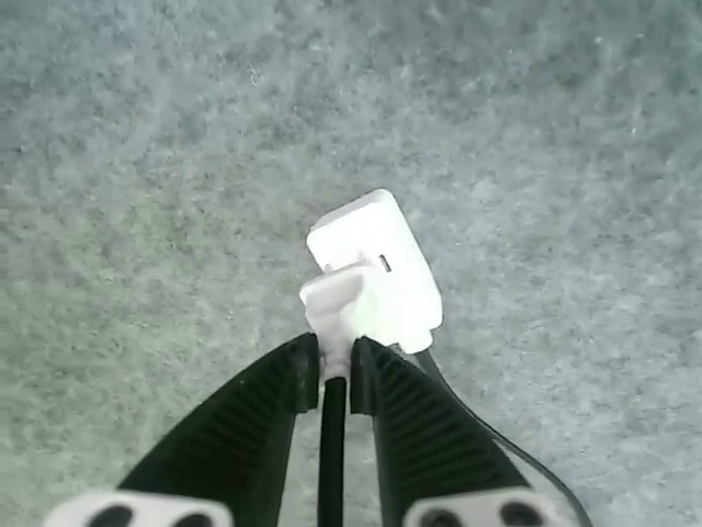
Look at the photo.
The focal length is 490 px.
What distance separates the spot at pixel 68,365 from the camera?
22.3 cm
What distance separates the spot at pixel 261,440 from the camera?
9.3 cm
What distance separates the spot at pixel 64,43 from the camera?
16.6 cm
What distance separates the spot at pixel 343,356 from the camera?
13.5 cm
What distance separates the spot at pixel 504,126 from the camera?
15.7 cm
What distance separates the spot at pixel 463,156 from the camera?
16.2 cm
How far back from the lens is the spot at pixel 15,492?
26.6 cm
